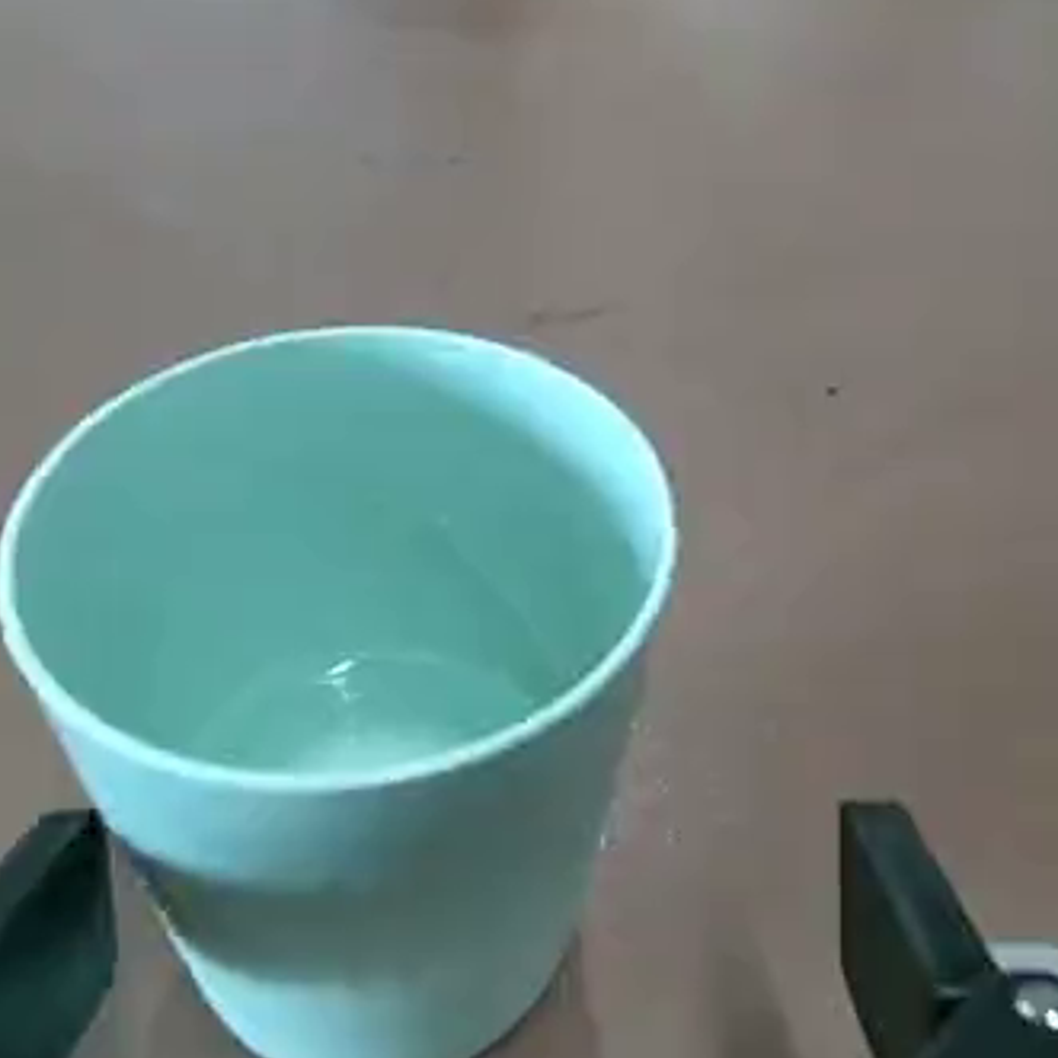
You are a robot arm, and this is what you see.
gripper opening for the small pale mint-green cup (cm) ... 6.9
